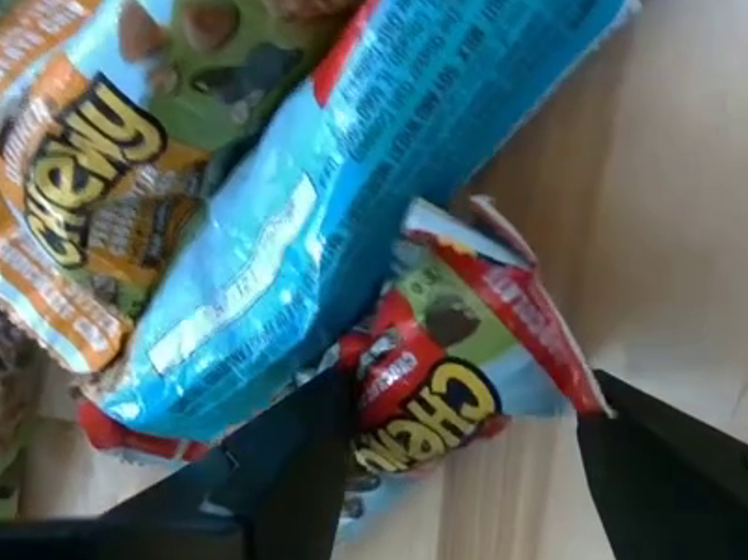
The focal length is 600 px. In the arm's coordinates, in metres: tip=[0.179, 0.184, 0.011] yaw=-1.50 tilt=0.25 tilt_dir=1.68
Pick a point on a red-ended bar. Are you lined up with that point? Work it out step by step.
Red-ended bar: at (441, 367)
Spot straight below the gripper: (464, 393)
Error right in the image ≈ -0.001 m
Error up in the image ≈ 0.014 m
Image right, in the arm's axes = (cos(yaw), sin(yaw)) = (cos(-1.50), sin(-1.50)) = (0.071, -0.997)
Image up, in the arm's axes = (-sin(yaw), cos(yaw)) = (0.997, 0.071)
Move = error right × image right + error up × image up = -0.001 × (0.071, -0.997) + 0.014 × (0.997, 0.071) = (0.014, 0.002) m
Target = tip + move = (0.179, 0.184) + (0.014, 0.002) = (0.193, 0.186) m
Distance to move = √(0.014² + 0.002²) = 0.014 m
Lined up (within 0.02 m)? 0.014 < 0.02, so yes
